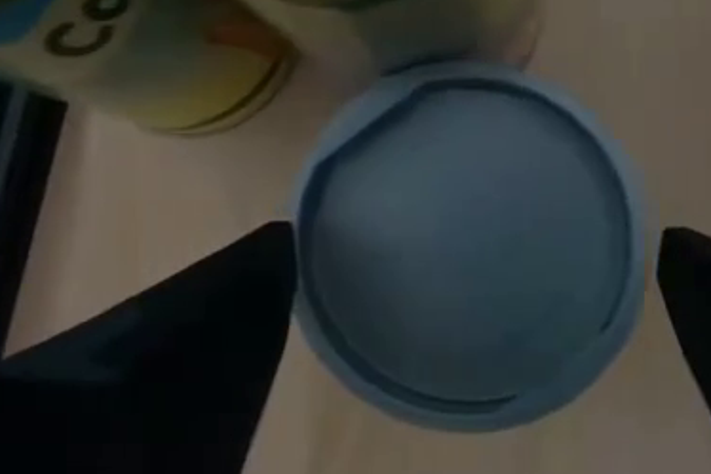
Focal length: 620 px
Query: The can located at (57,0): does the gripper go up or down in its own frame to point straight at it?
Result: up
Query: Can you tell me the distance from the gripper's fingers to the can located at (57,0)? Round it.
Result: approx. 9 cm
